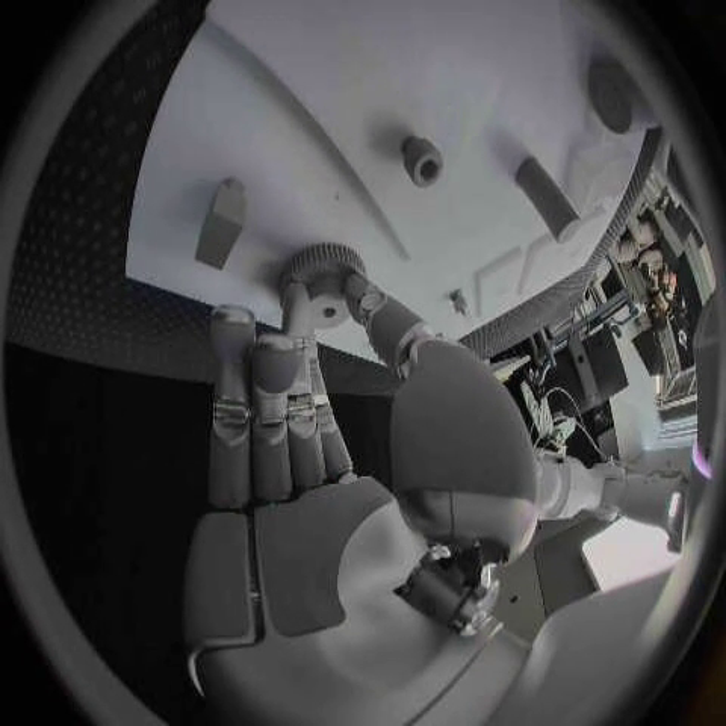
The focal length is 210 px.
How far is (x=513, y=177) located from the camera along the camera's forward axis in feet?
0.24

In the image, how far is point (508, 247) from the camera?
0.465ft

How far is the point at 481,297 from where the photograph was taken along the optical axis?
207 mm

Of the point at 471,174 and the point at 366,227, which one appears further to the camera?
the point at 366,227

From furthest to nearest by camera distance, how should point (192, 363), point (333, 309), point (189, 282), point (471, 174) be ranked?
point (192, 363), point (333, 309), point (189, 282), point (471, 174)

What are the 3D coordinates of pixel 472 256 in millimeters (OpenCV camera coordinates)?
(96, -71, 145)

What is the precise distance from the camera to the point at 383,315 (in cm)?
9.6

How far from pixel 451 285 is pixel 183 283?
0.700 feet

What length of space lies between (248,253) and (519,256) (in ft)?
0.74

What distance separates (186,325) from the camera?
126 millimetres

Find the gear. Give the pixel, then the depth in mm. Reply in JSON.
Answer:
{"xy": [319, 274], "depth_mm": 117}

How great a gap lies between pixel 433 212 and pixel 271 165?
8.0 centimetres

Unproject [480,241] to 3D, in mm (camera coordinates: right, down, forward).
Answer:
(94, -75, 130)

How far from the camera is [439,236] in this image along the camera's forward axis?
0.11m

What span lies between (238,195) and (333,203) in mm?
45

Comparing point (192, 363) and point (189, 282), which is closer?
point (189, 282)

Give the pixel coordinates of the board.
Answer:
[378, 77]

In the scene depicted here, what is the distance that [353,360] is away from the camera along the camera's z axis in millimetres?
286

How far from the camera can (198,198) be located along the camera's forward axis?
6.1 cm
